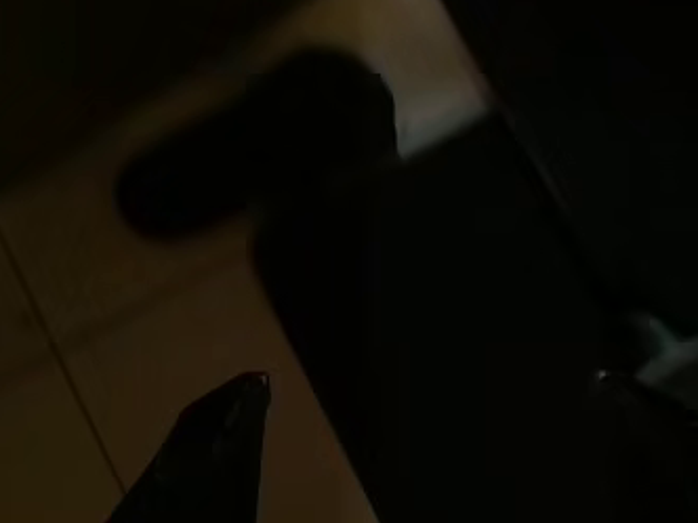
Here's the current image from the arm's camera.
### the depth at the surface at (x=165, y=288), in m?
0.664 m, roughly.

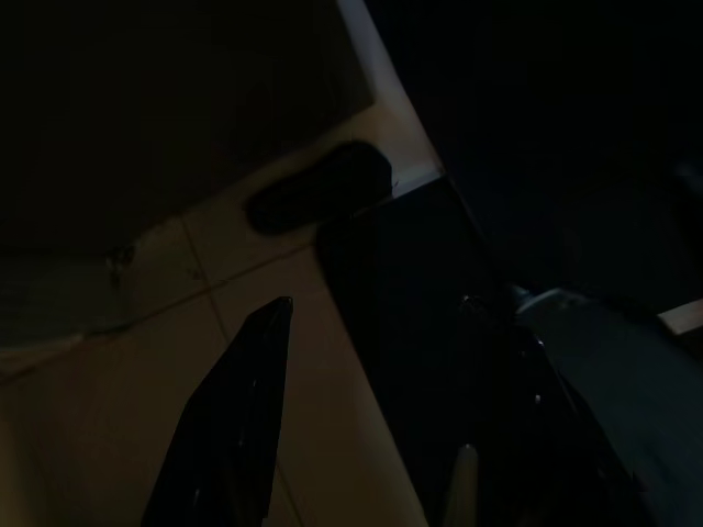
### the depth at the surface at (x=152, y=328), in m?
0.718 m, roughly.

